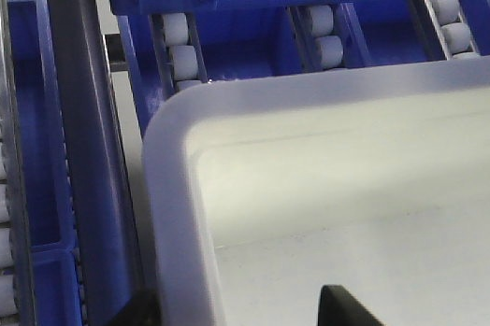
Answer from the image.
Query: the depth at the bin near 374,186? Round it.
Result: About 26 cm
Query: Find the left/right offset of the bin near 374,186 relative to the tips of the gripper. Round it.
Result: Right: 8 cm
